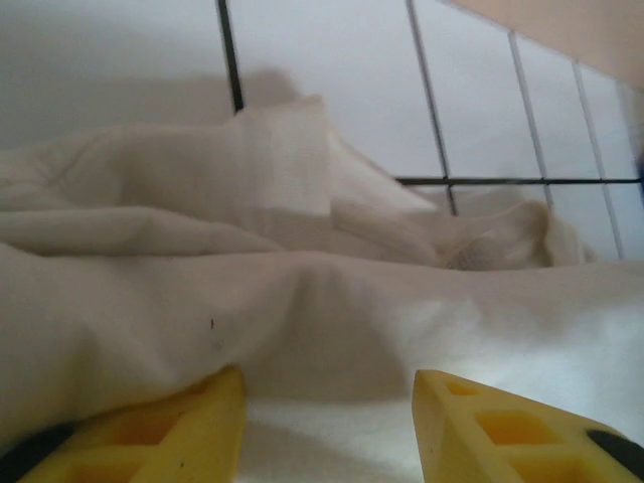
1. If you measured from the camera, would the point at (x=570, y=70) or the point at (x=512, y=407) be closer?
point at (x=512, y=407)
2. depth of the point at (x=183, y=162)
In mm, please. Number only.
103
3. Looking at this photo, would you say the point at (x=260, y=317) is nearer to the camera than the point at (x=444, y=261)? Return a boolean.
true
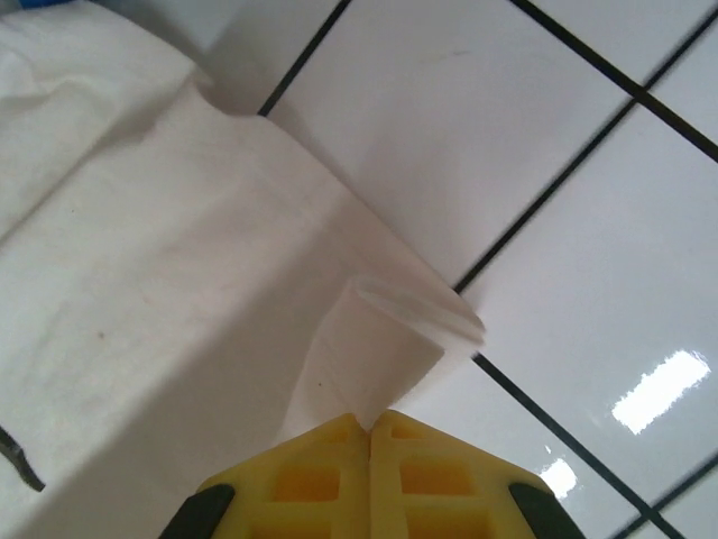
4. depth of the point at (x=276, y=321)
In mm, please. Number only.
175
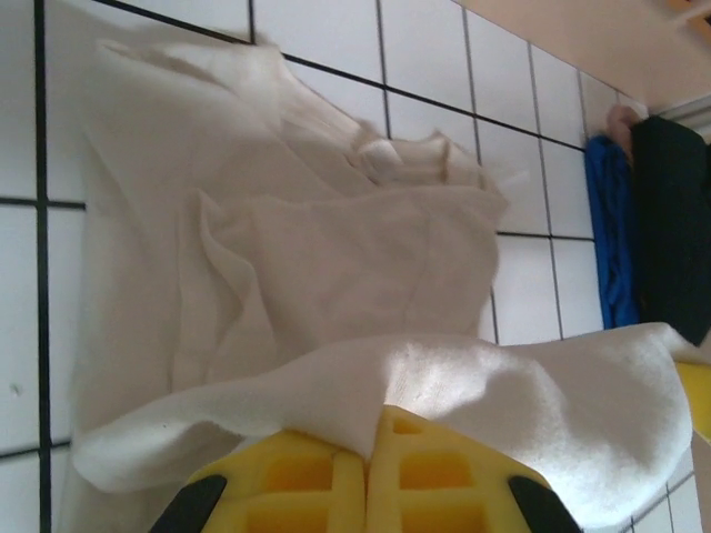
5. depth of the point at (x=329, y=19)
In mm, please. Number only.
285
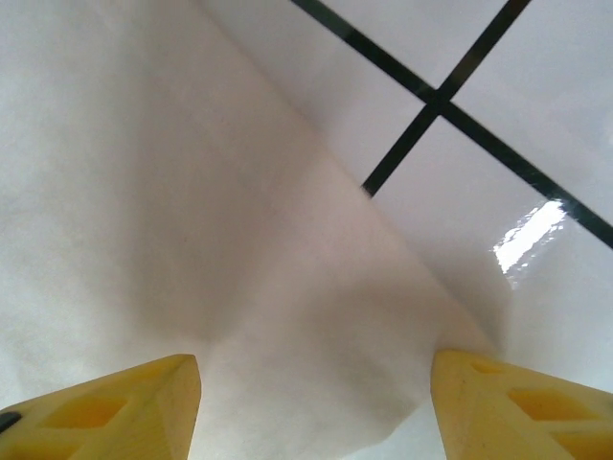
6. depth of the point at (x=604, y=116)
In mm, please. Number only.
82
